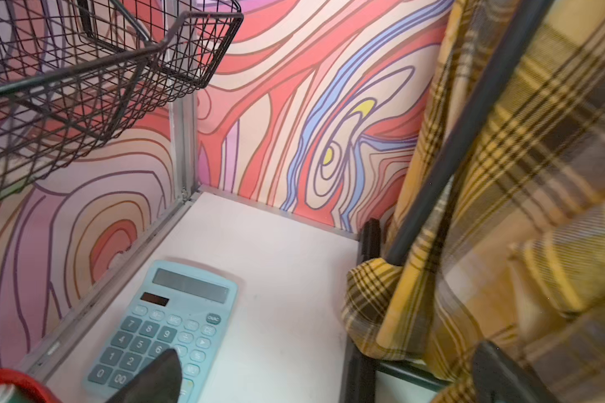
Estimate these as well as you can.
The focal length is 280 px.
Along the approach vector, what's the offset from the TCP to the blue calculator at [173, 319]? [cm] about 18.4cm
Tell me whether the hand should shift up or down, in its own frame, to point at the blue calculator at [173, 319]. down
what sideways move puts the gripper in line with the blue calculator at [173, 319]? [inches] left: 6.8in
